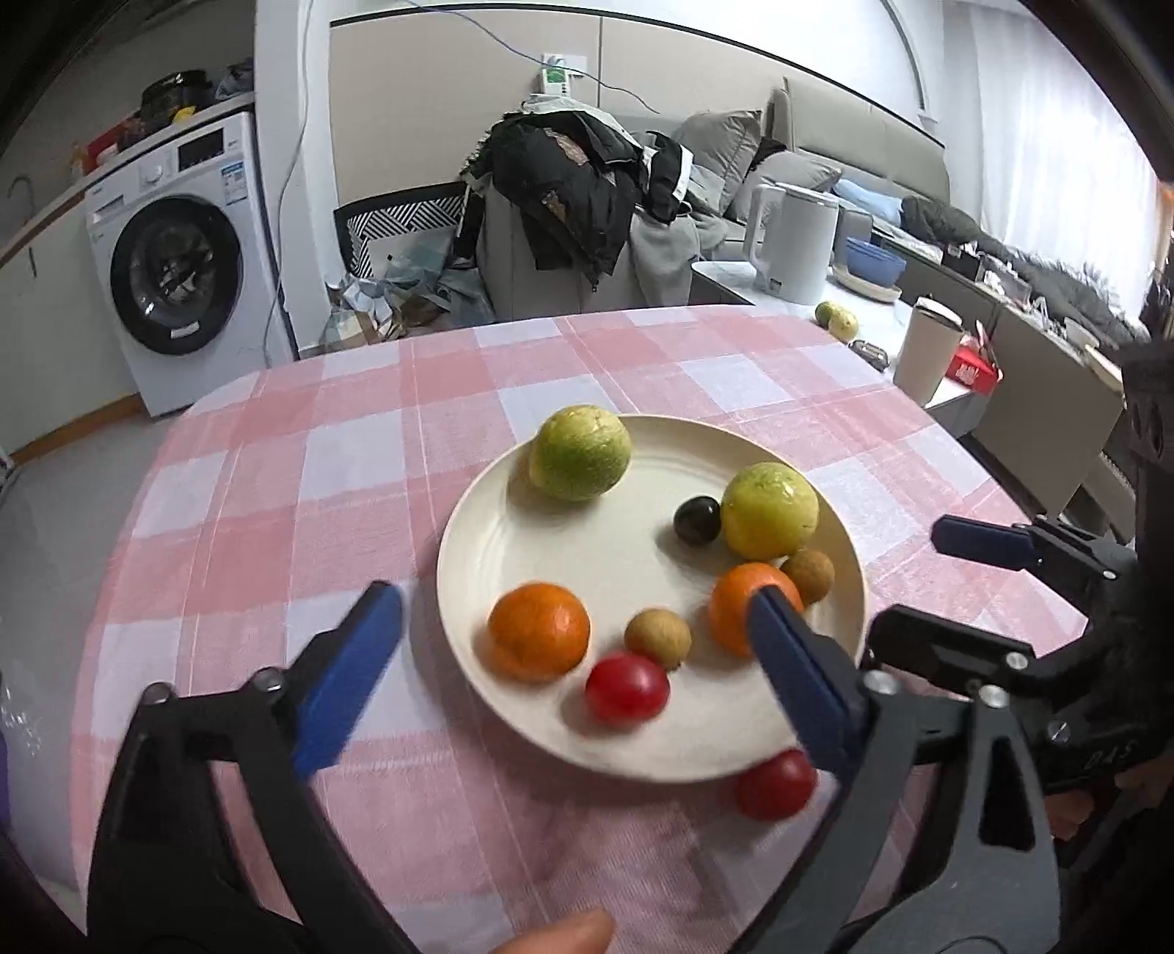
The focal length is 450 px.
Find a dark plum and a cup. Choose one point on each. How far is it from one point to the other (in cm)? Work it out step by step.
Dark plum: at (698, 519), depth ≈ 24.3 cm
Cup: at (929, 351), depth ≈ 53.7 cm
Offset across the image ≈ 53.3 cm
Depth offset = 53.7 - 24.3 = 29.4 cm
Straight-line distance = √(offset across the image² + depth offset²) = √(53.3² + 29.4²) = 60.9 cm
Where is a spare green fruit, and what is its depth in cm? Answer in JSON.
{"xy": [837, 320], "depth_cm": 71.8}
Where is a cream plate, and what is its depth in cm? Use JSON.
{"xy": [624, 566], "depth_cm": 24.3}
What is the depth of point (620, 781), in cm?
16.0
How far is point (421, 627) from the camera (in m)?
0.214
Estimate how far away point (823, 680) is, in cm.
6.7
